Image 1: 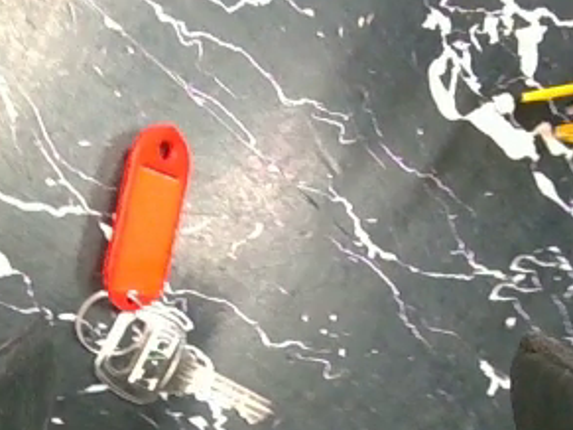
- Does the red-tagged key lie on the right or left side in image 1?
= left
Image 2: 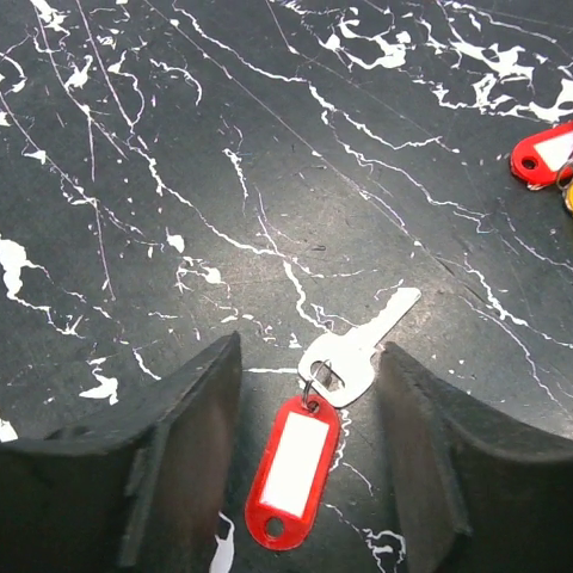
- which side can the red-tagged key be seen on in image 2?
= right
